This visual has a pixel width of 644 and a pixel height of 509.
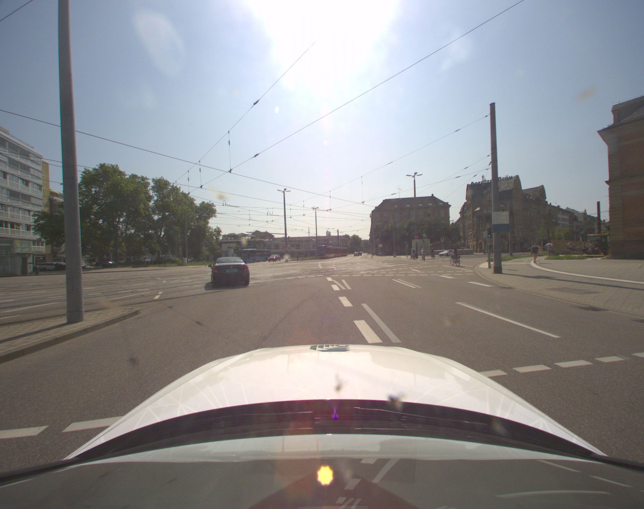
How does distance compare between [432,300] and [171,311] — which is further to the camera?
[432,300]

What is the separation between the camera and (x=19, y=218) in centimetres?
4267

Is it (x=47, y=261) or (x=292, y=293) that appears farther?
(x=47, y=261)

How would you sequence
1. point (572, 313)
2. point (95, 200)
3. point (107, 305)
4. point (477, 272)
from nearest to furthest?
point (572, 313) → point (107, 305) → point (477, 272) → point (95, 200)

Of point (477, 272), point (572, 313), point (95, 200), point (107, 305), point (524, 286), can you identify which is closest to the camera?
point (572, 313)

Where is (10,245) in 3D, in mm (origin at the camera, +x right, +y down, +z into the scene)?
(-35982, -811, 27416)

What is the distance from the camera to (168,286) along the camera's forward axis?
1252 cm

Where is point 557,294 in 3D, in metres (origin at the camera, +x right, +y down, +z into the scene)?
(7.82, 1.40, 8.17)

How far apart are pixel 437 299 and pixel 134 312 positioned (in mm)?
8611

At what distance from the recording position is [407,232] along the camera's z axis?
249ft

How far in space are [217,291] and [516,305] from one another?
10.3 metres

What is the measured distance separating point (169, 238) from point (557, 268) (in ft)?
206

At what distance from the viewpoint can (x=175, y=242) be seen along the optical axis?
54.2m

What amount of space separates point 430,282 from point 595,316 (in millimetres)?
6090

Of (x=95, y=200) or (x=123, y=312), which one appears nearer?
(x=123, y=312)

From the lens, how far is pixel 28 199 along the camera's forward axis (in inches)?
1762

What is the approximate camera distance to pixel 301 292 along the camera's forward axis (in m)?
9.52

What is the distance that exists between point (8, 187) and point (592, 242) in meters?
83.2

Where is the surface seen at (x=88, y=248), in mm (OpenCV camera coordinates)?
(-39349, -711, 39819)

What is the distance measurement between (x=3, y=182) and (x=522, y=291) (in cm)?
6951

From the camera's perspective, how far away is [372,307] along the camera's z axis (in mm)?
6887

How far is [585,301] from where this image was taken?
281 inches

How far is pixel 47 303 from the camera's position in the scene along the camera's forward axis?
860 cm
